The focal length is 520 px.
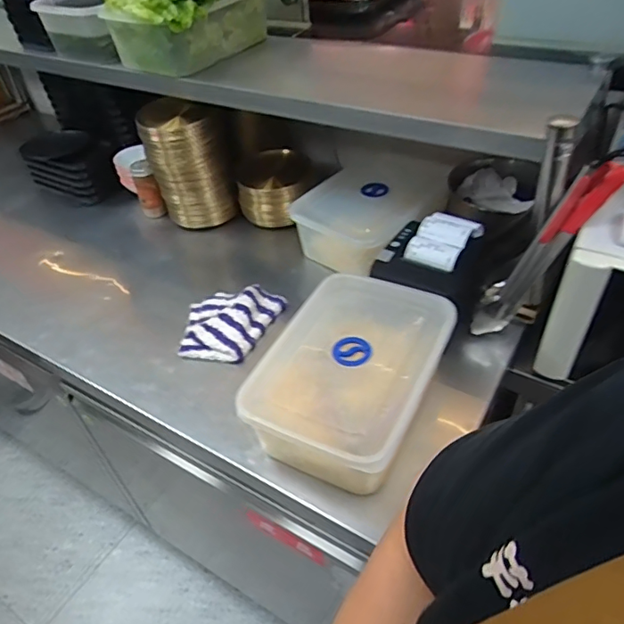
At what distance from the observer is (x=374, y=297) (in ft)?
2.568

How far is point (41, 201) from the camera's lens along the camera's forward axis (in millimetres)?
1391

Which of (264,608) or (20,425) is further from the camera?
(20,425)

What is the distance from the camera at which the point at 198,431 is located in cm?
77.2

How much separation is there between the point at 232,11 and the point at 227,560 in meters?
1.182

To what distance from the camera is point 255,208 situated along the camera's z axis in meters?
1.146

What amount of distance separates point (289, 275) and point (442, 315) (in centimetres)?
41.9

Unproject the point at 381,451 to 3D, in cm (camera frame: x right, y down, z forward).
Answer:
(8.1, 16.3, 61.3)

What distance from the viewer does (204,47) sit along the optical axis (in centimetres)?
104.0

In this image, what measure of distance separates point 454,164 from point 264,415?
63.1 centimetres

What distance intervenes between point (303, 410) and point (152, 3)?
753 mm

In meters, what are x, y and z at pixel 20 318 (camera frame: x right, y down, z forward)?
(-0.557, 0.013, 1.005)

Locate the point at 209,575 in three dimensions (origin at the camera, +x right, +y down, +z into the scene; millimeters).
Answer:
(-269, 688, 1371)

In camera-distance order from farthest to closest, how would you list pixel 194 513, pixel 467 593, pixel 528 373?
pixel 194 513, pixel 528 373, pixel 467 593

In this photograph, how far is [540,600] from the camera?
216mm

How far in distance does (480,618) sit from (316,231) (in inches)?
30.92

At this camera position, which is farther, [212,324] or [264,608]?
[264,608]

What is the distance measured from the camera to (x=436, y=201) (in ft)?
3.296

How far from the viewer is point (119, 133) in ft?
4.454

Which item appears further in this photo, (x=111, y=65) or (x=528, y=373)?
(x=111, y=65)

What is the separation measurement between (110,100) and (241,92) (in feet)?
1.625

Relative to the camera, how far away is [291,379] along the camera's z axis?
68.5cm

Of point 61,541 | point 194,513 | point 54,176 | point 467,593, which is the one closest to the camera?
point 467,593
